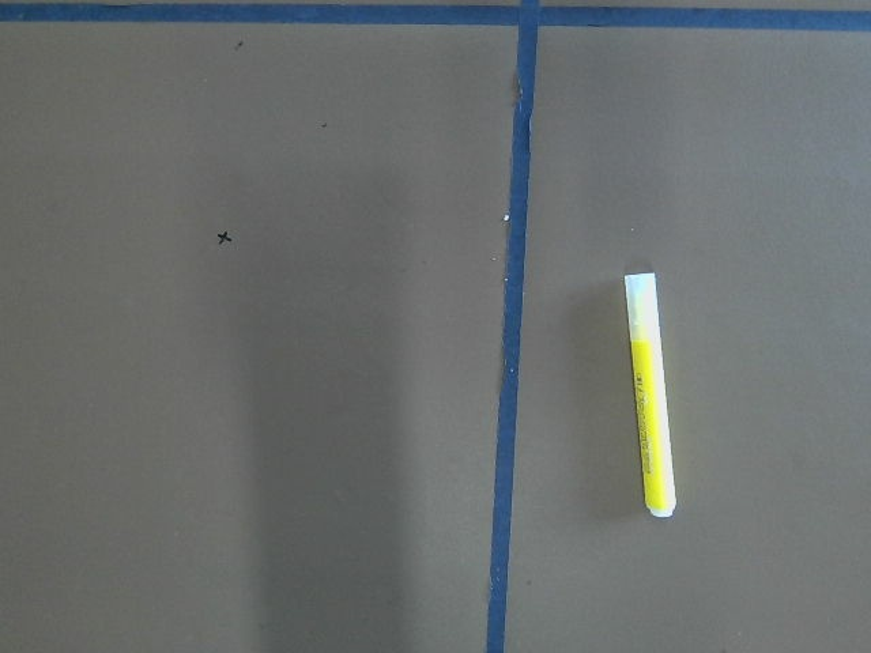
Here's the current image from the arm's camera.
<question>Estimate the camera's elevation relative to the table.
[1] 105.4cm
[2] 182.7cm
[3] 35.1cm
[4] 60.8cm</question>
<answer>3</answer>
